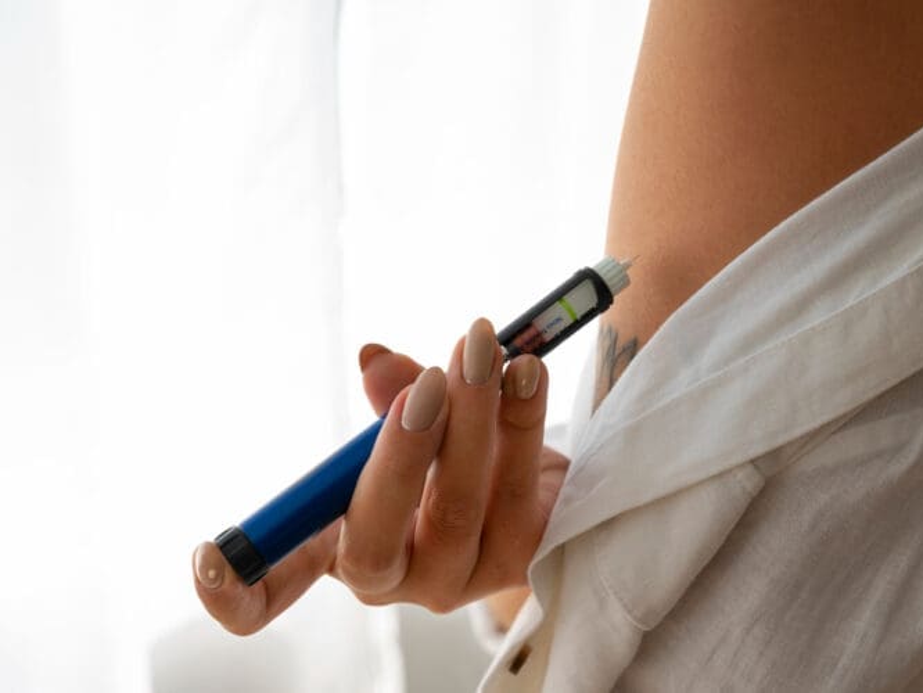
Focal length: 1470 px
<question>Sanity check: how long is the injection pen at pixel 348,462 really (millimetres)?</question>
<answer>approx. 155 mm</answer>
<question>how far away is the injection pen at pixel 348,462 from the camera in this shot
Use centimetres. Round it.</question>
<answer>approx. 46 cm</answer>
